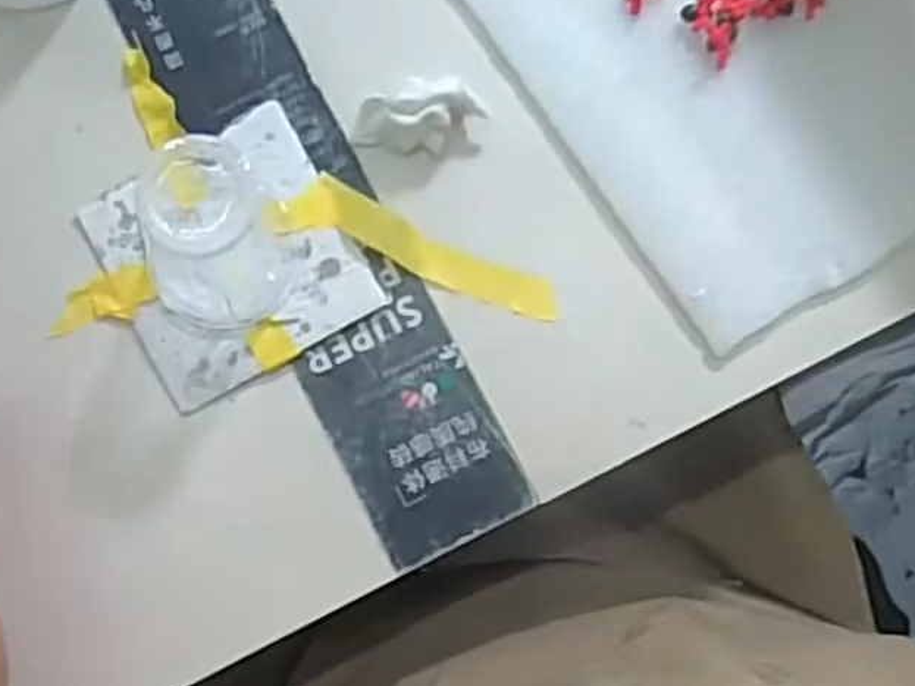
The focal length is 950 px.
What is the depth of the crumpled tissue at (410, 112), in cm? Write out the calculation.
Edges: (356, 116), (487, 116)
Physical size ≈ 5.0 cm
Size in pixels = 487 − 356 = 131 px
Depth = focal length × physical size ÷ size in pixels = 950 × 5.0 ÷ 131 = 36.3 cm
